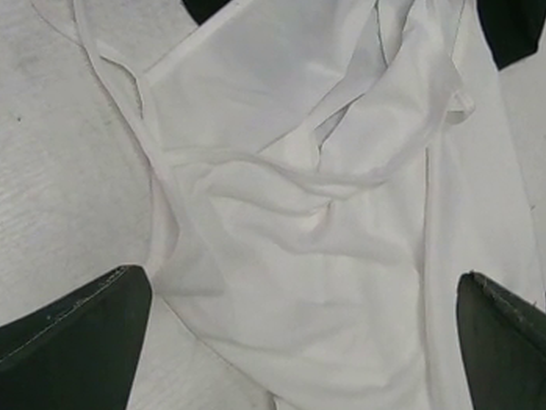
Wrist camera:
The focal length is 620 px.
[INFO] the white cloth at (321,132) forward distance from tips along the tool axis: 182 millimeters
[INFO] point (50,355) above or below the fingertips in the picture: below
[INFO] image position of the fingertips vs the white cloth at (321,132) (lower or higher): lower
